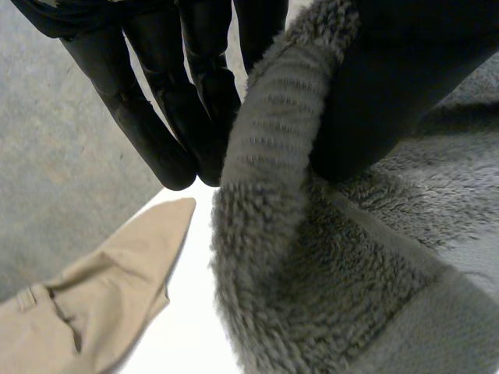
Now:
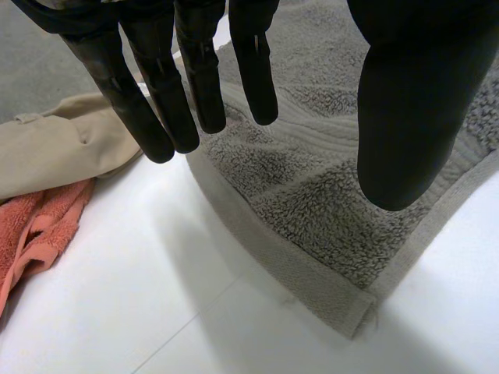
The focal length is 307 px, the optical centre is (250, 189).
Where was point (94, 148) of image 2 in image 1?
[89, 352]
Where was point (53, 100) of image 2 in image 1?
[64, 235]
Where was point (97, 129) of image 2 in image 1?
[94, 315]
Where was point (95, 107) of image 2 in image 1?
[97, 270]
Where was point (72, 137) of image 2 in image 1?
[65, 347]
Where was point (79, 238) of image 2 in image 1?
out of view
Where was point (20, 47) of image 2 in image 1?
[34, 194]
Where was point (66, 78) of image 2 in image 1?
[76, 213]
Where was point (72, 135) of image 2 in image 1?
[65, 343]
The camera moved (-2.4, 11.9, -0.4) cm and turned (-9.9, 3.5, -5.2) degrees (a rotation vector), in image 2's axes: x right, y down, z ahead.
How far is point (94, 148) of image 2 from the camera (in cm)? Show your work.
Same point in image 1: (89, 352)
Lens distortion: small
Without the rotation = (89, 352) rotated by (9.9, -3.5, 5.2) degrees = (65, 278)
Shift in y = 278 - 148 = 130 px
Pixels from centre = 278 - 189 = 89 px
Depth = (focal length * move down - pixels from centre * move ahead) / shift = (307 * 11.9 - 89 * (-0.4)) / 130 = (3653.3 - (-35.6)) / 130 = 3688.9 / 130 = 28.4 cm
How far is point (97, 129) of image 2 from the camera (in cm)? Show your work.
Same point in image 1: (94, 315)
Lens distortion: small
Without the rotation = (94, 315) rotated by (9.9, -3.5, 5.2) degrees = (70, 245)
Shift in y = 245 - 129 = 116 px
Pixels from centre = 245 - 189 = 56 px
Depth = (focal length * move down - pixels from centre * move ahead) / shift = (307 * 11.9 - 56 * (-0.4)) / 116 = (3653.3 - (-22.4)) / 116 = 3675.7 / 116 = 31.7 cm
